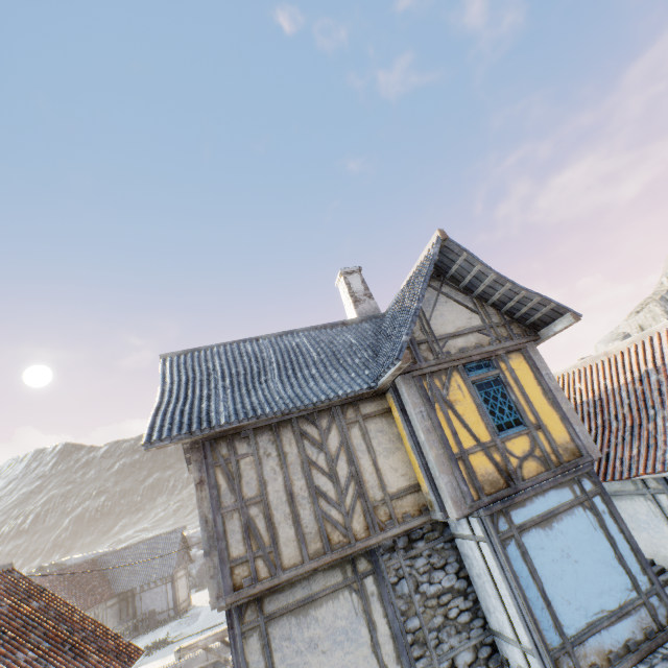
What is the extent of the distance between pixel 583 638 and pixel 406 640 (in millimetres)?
3112

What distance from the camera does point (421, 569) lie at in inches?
284

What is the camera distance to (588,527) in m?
6.77

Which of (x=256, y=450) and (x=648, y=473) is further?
(x=648, y=473)

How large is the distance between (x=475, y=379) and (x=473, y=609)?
484 cm

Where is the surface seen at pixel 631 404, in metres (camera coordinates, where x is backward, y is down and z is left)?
(-8.88, 1.87, -7.93)

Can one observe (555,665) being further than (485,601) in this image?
No

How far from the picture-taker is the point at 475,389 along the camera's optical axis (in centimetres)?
783

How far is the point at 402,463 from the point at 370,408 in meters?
1.42

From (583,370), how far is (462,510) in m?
7.49

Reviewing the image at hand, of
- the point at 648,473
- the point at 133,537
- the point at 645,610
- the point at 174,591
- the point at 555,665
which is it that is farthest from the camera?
the point at 133,537

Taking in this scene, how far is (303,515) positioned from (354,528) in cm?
108

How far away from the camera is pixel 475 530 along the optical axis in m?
6.82

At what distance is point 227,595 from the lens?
5.91 metres

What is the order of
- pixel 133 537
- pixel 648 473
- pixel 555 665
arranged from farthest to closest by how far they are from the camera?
pixel 133 537
pixel 648 473
pixel 555 665

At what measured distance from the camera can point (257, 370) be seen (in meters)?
8.92

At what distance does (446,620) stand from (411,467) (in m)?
3.02

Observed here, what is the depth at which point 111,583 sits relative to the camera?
26469 mm

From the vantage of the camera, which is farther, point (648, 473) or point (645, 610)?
point (648, 473)

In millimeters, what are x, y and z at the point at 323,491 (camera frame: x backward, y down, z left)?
(-7020, 3301, 230)

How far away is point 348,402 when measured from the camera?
7965mm

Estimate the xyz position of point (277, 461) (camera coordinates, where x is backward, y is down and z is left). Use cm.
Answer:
(-711, 272, 121)

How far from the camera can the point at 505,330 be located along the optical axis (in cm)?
879
